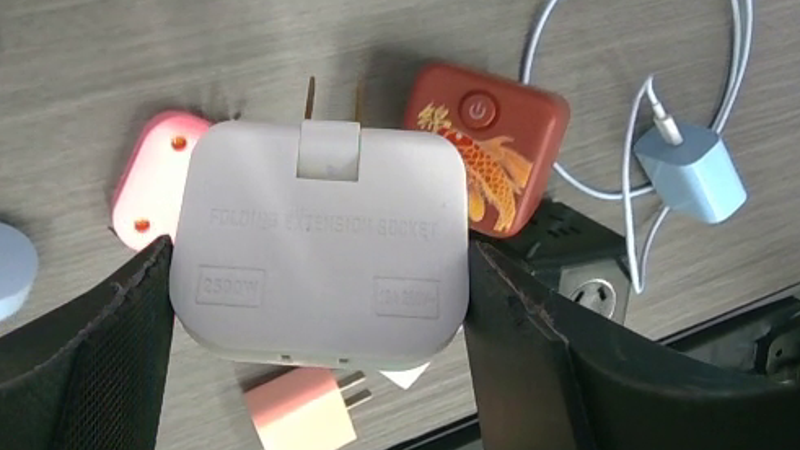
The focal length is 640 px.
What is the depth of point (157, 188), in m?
0.247
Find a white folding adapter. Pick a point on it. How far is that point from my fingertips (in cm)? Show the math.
Where the fingertips would meet: at (326, 246), depth ≈ 14.9 cm
White folding adapter: at (321, 248), depth ≈ 13.6 cm
Ahead = object depth - fingertip depth = 13.6 - 14.9 = -1.3 cm
Right of the fingertips ≈ -0.1 cm
Down from the fingertips ≈ -0.1 cm
Total distance = √(ahead² + right² + down²) = √((-1.3)² + (-0.1)² + (-0.1)²) = 1.3 cm
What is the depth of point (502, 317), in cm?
11.1
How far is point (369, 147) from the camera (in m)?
0.146
